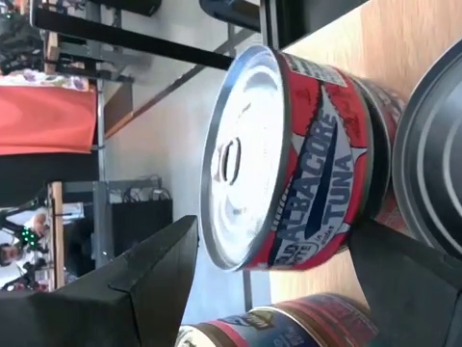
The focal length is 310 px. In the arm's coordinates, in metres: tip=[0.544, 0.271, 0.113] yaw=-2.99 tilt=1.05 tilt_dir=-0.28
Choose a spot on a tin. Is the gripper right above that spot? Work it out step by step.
Tin: at (288, 165)
Where the gripper would land: (277, 231)
Offset right in the picture ≈ 0.017 m
Offset up in the picture ≈ 0.022 m
Picture right, in the arm's axes = (cos(yaw), sin(yaw)) = (cos(-2.99), sin(-2.99)) = (-0.989, -0.151)
Picture up, in the arm's axes = (-sin(yaw), cos(yaw)) = (0.151, -0.989)
Move = offset right × picture right + offset up × picture up = 0.017 × (-0.989, -0.151) + 0.022 × (0.151, -0.989) = (-0.013, -0.024) m
Goal = tip + move = (0.544, 0.271) + (-0.013, -0.024) = (0.531, 0.247) m
Length of the move = √((-0.013)² + (-0.024)²) = 0.027 m
Lined up (within 0.02 m)? 0.027 ≥ 0.02, so no
